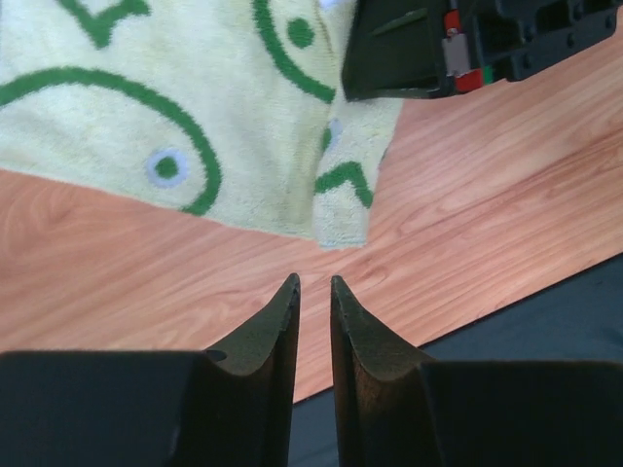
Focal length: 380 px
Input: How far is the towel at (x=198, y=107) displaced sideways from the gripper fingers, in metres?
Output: Approximately 0.056 metres left.
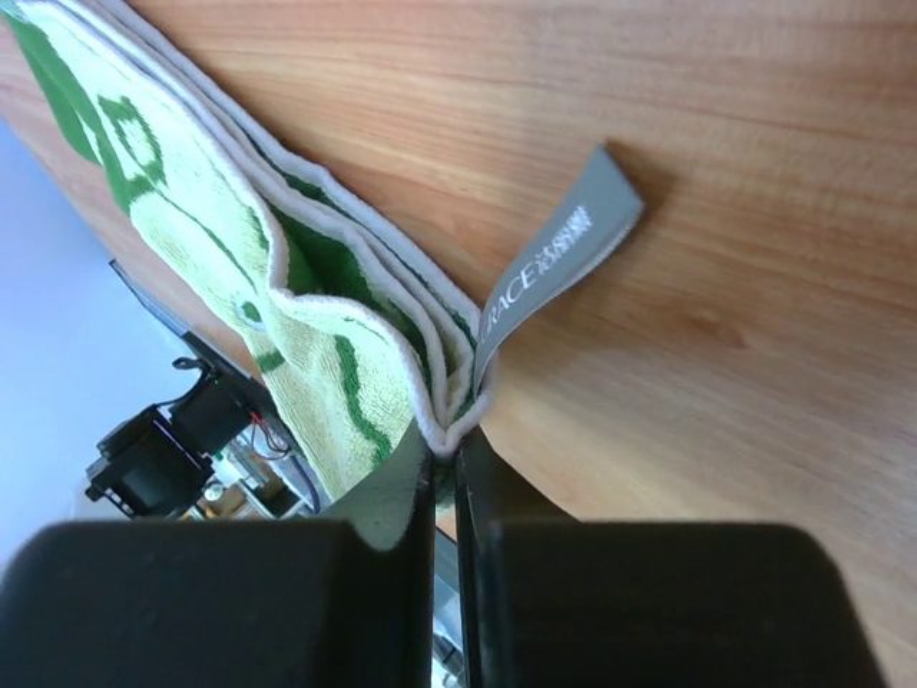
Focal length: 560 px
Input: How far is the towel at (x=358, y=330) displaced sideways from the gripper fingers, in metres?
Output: Approximately 0.022 metres left.
